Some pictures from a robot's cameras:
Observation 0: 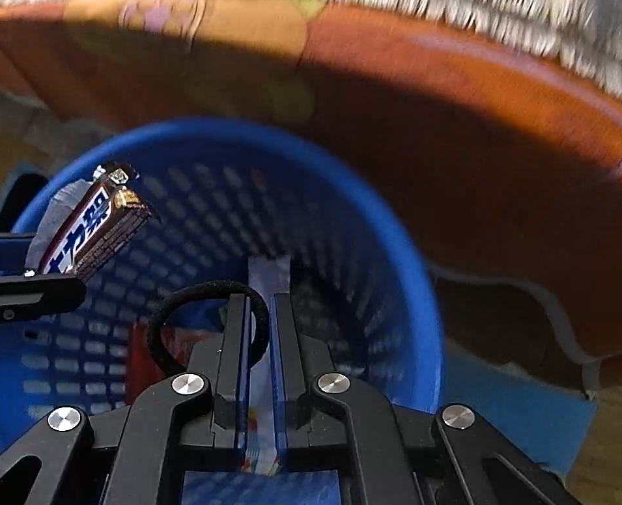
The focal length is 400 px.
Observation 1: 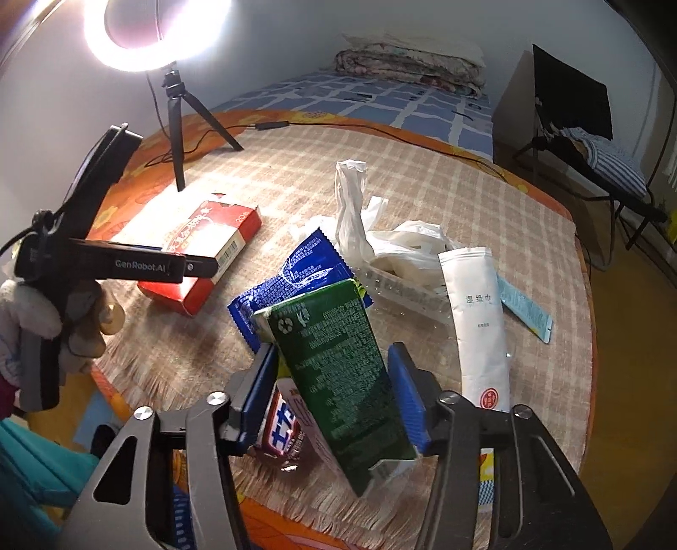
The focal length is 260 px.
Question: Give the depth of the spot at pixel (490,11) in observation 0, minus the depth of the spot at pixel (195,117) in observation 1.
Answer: -51.1 centimeters

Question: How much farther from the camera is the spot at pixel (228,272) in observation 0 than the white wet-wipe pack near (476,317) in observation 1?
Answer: 23.8 centimeters

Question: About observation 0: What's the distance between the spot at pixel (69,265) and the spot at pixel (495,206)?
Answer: 20.4 centimeters

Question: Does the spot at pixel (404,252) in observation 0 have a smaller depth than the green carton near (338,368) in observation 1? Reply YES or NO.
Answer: NO

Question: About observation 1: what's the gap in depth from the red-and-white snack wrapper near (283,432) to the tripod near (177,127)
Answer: 15.1 centimeters

